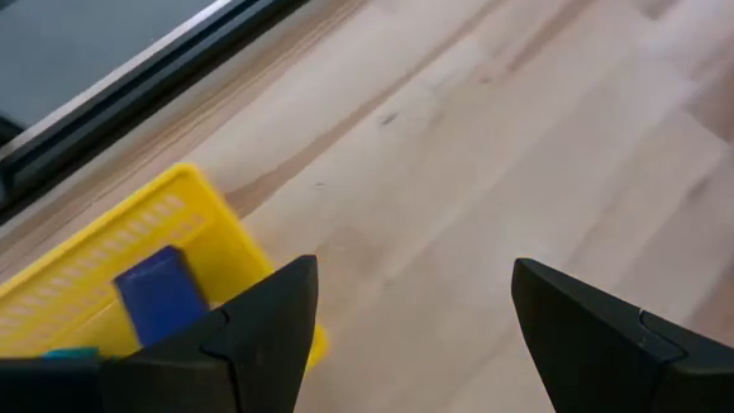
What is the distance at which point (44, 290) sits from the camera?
192 mm

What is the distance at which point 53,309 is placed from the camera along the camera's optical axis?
0.20m

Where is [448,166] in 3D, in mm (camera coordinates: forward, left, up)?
(258, -52, 25)

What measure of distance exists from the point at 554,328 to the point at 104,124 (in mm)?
278

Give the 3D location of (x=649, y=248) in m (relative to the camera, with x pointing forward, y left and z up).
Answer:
(0.244, -0.174, -0.026)

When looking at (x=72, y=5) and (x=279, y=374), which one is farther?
(x=72, y=5)

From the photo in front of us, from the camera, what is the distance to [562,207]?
0.824 feet

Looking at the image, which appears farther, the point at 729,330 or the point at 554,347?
the point at 729,330

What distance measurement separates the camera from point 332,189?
25.3 cm

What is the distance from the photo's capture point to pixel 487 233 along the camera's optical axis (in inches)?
9.65

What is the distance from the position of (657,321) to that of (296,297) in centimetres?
6.7

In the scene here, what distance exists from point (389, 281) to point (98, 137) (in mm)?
203

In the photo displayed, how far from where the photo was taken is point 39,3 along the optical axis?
1.12 meters

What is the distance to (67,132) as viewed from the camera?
0.26 metres

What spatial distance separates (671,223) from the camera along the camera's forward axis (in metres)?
0.25

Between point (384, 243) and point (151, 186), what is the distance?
0.12 m

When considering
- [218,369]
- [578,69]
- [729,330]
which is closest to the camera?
[218,369]
